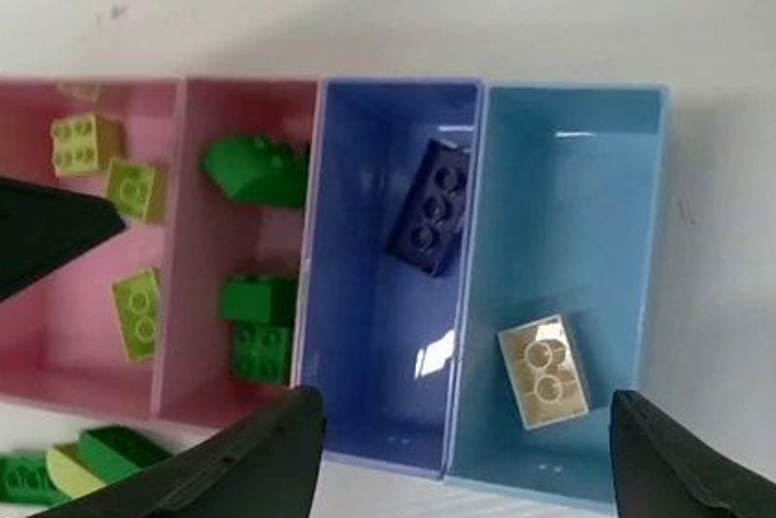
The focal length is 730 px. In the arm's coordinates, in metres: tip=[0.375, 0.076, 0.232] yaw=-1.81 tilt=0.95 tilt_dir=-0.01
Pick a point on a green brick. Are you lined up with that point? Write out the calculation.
Green brick: at (259, 345)
Spot straight below the gripper: (616, 370)
Offset right in the image ≈ -0.181 m
Offset up in the image ≈ 0.011 m
Image right, in the arm's axes = (cos(yaw), sin(yaw)) = (cos(-1.81), sin(-1.81)) = (-0.237, -0.972)
Image up, in the arm's axes = (-sin(yaw), cos(yaw)) = (0.972, -0.237)
Move = offset right · image right + offset up · image up = -0.181 · (-0.237, -0.972) + 0.011 · (0.972, -0.237) = (0.054, 0.173) m
Goal = tip + move = (0.375, 0.076) + (0.054, 0.173) = (0.429, 0.249) m
Distance to move = √(0.054² + 0.173²) = 0.181 m
Lined up (within 0.02 m)? 0.181 ≥ 0.02, so no
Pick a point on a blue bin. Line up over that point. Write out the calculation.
Blue bin: at (571, 156)
Spot straight below the gripper: (616, 370)
Offset right in the image ≈ -0.020 m
Offset up in the image ≈ 0.103 m
Image right, in the arm's axes = (cos(yaw), sin(yaw)) = (cos(-1.81), sin(-1.81)) = (-0.237, -0.972)
Image up, in the arm's axes = (-sin(yaw), cos(yaw)) = (0.972, -0.237)
Move = offset right · image right + offset up · image up = -0.020 · (-0.237, -0.972) + 0.103 · (0.972, -0.237) = (0.105, -0.005) m
Goal = tip + move = (0.375, 0.076) + (0.105, -0.005) = (0.480, 0.071) m
Distance to move = √(0.105² + (-0.005)²) = 0.105 m
Lined up before moving (within 0.02 m)? 0.105 ≥ 0.02, so no
